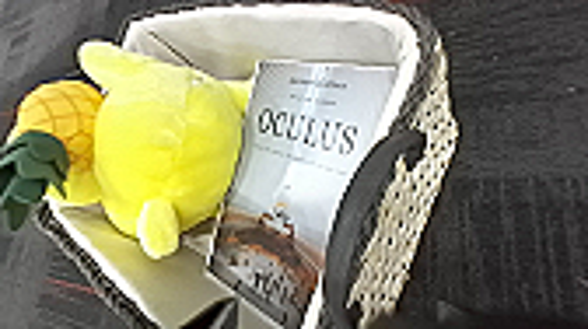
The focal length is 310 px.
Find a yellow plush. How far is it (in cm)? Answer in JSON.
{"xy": [169, 117], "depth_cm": 29.2}
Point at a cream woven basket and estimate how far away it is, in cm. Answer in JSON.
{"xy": [225, 36], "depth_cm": 33.5}
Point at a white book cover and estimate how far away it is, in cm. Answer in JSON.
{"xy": [316, 110], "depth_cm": 29.3}
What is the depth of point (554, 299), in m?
0.259
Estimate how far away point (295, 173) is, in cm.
30.4
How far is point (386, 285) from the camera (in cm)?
27.0
